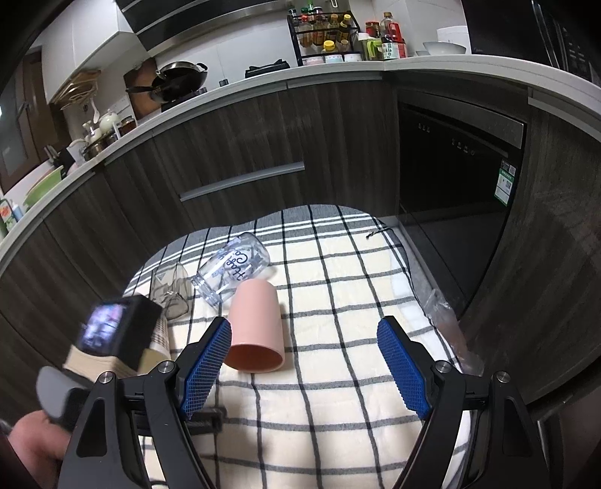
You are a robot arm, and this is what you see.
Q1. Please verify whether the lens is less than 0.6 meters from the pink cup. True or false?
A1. True

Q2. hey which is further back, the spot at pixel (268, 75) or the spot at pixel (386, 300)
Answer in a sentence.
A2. Between the spot at pixel (268, 75) and the spot at pixel (386, 300), the object deeper in the scene is the spot at pixel (268, 75).

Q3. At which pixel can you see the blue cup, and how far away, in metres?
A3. I don't see any blue cup in this image.

